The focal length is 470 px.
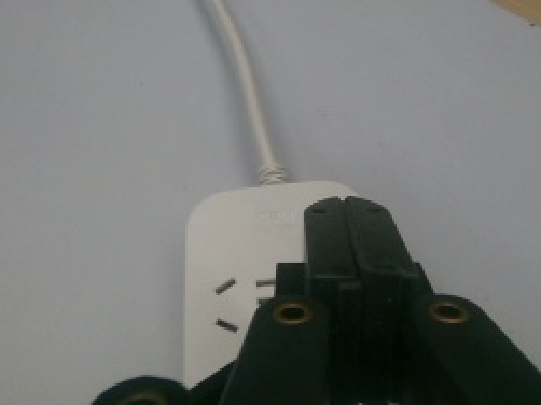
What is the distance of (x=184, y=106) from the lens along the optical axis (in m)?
0.243

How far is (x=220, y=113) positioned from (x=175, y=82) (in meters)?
0.034

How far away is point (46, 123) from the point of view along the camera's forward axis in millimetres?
243

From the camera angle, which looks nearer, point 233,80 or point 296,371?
point 296,371

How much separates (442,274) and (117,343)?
13.2cm

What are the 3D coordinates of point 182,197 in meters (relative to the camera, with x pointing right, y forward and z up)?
(-0.040, 0.215, 0.002)

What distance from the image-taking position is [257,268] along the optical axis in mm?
161

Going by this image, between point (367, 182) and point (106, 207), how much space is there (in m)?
0.119

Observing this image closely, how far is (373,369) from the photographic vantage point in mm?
73

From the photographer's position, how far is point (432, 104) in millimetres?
234

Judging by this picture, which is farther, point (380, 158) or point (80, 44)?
point (80, 44)

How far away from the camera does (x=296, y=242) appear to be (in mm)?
165

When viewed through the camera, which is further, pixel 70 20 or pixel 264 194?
pixel 70 20

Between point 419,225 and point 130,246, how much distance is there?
0.125 metres

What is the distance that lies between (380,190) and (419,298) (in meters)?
0.143

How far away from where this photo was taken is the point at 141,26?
0.908ft

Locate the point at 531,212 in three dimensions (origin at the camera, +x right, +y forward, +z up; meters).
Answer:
(0.115, 0.200, -0.004)

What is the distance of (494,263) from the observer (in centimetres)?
18.9

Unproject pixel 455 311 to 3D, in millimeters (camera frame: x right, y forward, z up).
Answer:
(28, 68, -16)

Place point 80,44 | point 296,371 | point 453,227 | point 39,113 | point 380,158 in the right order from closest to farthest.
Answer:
point 296,371, point 453,227, point 380,158, point 39,113, point 80,44

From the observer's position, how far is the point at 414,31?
0.861ft

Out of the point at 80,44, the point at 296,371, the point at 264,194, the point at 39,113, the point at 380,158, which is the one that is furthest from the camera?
the point at 80,44

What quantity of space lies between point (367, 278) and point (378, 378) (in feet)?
0.054
